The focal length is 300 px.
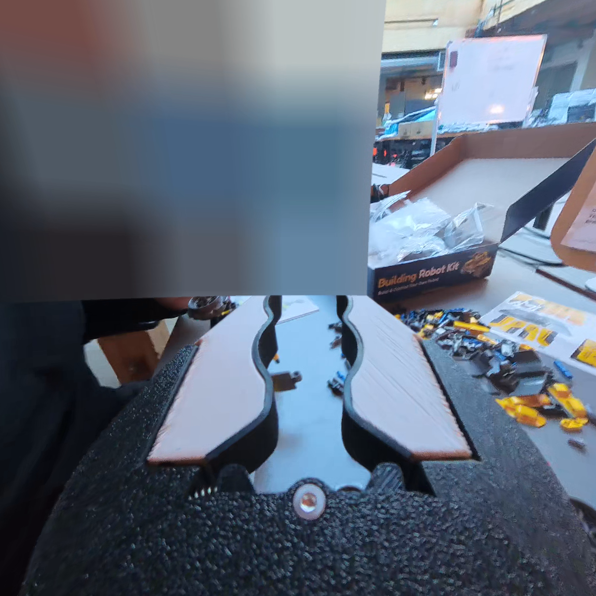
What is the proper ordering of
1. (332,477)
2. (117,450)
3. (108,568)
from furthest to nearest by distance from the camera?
(332,477) > (117,450) > (108,568)

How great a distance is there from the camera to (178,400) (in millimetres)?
75

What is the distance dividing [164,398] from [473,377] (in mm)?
304

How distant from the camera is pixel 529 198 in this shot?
0.434m

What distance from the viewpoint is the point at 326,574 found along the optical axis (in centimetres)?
4.1

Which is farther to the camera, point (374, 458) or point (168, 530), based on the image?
point (374, 458)

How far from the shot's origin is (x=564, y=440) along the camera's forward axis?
0.220 m

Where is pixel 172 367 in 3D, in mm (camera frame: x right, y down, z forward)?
(-36, 20, 86)

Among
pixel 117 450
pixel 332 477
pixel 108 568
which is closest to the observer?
pixel 108 568

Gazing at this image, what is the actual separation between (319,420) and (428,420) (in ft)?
0.694

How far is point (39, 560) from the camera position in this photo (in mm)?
48

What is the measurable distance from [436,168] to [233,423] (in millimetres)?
806

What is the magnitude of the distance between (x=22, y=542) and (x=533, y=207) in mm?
723

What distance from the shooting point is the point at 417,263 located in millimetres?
408

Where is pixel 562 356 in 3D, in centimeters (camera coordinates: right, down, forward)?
(28.5, 6.3, 30.1)

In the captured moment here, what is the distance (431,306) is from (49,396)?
0.464 metres

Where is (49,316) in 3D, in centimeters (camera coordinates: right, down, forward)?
(-25.1, 2.0, 31.3)

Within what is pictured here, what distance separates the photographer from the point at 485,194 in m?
0.564

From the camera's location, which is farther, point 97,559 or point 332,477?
point 332,477

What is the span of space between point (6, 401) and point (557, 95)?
621.0 centimetres

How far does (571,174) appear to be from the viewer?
44.1 cm

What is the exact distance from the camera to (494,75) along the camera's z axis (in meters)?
2.639

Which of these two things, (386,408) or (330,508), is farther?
(386,408)
